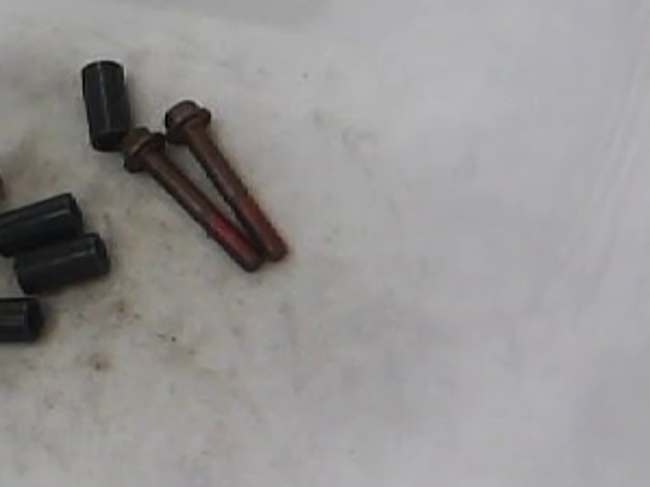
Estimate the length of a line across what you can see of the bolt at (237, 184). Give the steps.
Real size: about 7.1 cm
Endpoints: (174, 106), (286, 244)
Apparent size = sqrt((286 - 174)^2 + (244 - 106)^2) = 178 px
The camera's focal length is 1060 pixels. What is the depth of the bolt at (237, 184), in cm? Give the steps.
Distance = focal length * real size / apparent size = 1060 * 7.1 / 178 = 42.3 cm
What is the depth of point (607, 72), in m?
0.394
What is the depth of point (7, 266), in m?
0.437
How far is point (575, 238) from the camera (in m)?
0.379
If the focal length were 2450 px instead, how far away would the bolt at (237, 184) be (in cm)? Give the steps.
Distance = focal length * real size / apparent size = 2450 * 7.1 / 178 = 97.7 cm
